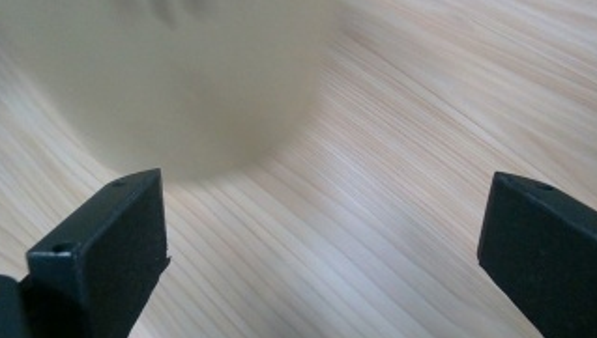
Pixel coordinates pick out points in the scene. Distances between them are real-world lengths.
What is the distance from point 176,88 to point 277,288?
0.087m

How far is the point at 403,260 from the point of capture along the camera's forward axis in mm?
170

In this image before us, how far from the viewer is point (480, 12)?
270 mm

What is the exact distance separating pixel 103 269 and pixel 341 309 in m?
0.112

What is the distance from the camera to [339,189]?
190 mm

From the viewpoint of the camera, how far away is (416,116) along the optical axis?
0.710 ft

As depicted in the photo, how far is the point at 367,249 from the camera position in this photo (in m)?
0.173

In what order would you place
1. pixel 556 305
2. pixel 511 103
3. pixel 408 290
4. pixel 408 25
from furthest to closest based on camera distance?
1. pixel 408 25
2. pixel 511 103
3. pixel 408 290
4. pixel 556 305

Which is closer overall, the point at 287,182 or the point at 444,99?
the point at 287,182

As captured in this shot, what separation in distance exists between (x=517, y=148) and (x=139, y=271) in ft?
0.627

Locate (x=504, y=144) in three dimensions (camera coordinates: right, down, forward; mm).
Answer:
(102, -12, 206)

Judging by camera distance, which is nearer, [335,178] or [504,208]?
[504,208]

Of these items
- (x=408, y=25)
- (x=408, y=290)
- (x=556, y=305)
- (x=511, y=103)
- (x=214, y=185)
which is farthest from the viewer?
(x=408, y=25)

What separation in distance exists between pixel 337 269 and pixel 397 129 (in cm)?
8.3

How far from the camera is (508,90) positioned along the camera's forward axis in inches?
8.99

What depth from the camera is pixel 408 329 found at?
0.506ft

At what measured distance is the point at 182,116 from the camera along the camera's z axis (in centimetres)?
16.1

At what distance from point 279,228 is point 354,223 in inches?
1.30

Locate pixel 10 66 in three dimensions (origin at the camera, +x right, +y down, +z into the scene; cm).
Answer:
(-17.3, -6.2, 23.7)

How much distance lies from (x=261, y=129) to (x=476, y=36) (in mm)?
157

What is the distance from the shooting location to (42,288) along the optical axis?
0.197 ft

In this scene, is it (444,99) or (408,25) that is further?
(408,25)

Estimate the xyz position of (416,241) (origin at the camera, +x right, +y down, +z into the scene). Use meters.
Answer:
(0.050, 0.031, 0.175)
